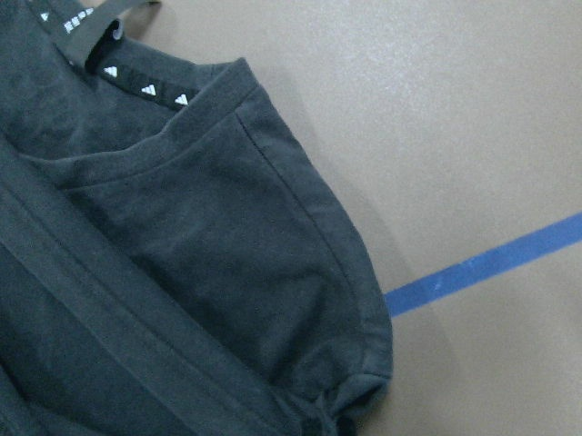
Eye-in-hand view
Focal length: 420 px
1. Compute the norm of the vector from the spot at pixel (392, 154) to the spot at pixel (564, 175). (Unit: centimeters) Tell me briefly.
Around 6.8 cm, point to point.
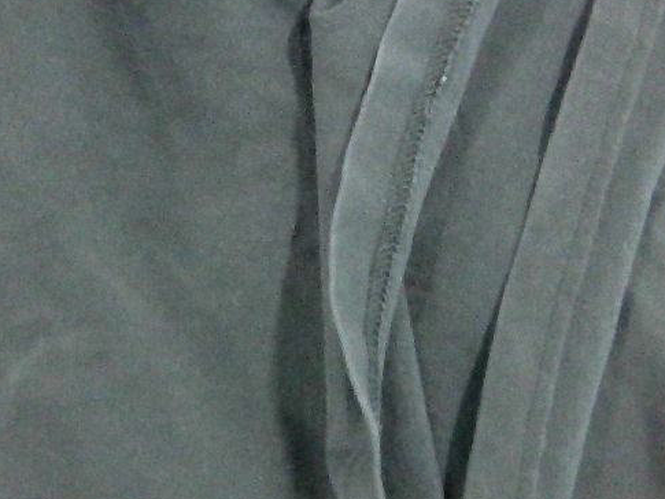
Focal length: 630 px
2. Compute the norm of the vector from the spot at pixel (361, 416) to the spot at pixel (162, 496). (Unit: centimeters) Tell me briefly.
Around 5.7 cm, point to point.
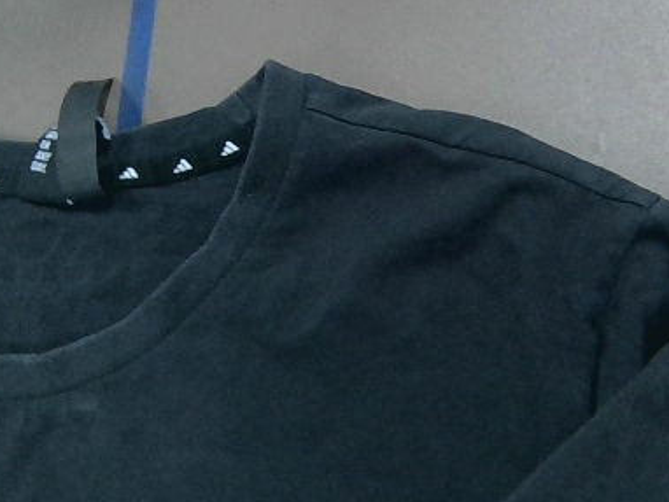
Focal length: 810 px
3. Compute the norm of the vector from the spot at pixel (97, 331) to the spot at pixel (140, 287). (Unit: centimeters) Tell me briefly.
Around 2.2 cm, point to point.
